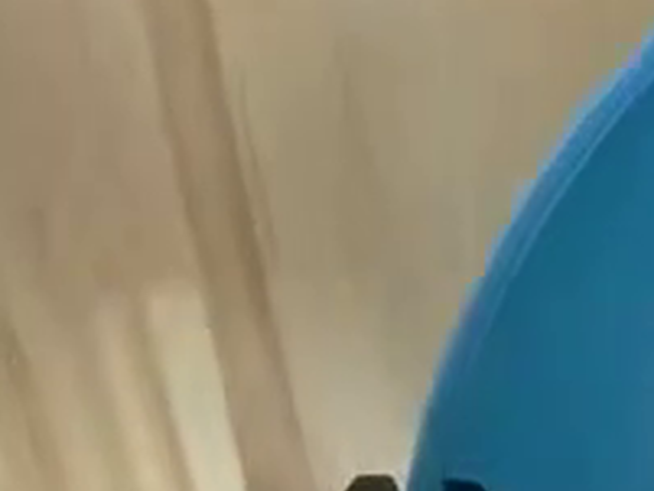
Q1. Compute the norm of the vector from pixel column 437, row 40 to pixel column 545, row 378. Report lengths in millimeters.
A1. Roughly 64 millimeters.

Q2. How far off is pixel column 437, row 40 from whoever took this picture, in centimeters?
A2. Roughly 16.2 centimeters.

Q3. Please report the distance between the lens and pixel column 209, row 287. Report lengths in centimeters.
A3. Roughly 17.0 centimeters.

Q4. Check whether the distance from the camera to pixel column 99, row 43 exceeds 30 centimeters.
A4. No.

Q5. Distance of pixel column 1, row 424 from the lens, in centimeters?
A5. Roughly 17.5 centimeters.

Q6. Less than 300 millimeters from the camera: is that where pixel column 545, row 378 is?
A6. Yes.

